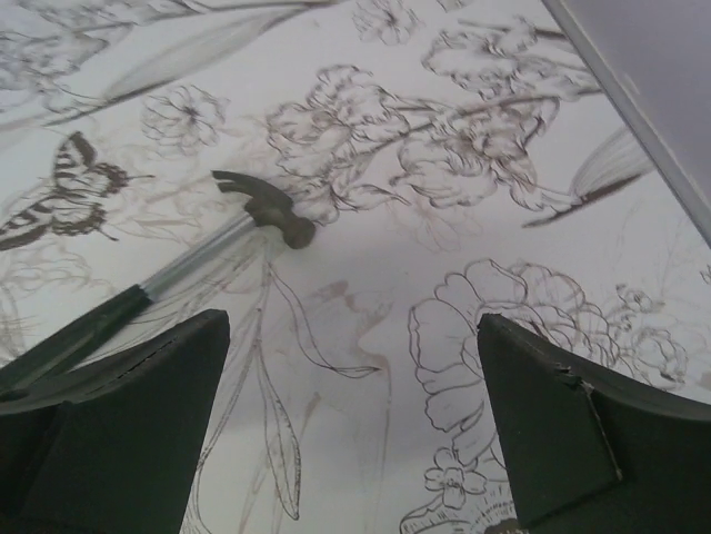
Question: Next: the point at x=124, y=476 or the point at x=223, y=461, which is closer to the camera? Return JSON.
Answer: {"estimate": "point at x=124, y=476"}

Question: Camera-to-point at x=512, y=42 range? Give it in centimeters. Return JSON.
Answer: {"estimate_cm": 33.4}

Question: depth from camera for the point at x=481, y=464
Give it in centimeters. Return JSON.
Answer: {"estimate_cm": 19.0}

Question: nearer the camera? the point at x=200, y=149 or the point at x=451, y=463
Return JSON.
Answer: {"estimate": "point at x=451, y=463"}

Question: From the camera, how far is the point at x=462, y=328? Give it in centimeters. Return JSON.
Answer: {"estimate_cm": 22.1}

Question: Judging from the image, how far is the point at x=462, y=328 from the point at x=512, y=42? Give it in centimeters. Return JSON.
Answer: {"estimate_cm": 24.4}

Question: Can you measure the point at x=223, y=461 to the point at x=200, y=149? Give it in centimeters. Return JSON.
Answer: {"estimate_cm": 18.0}

